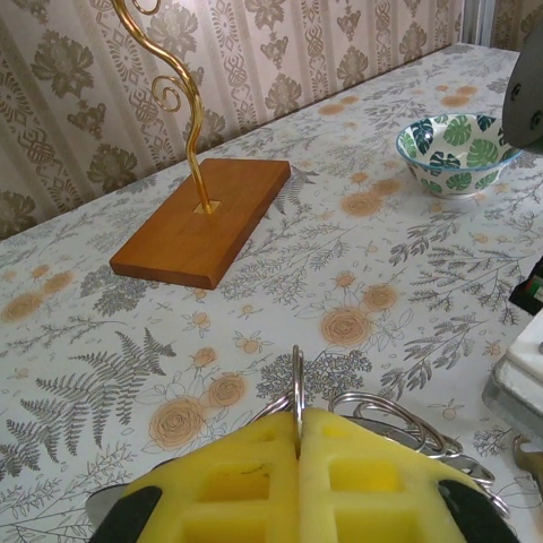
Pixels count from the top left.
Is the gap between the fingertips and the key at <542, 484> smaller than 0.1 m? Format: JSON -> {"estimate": false}
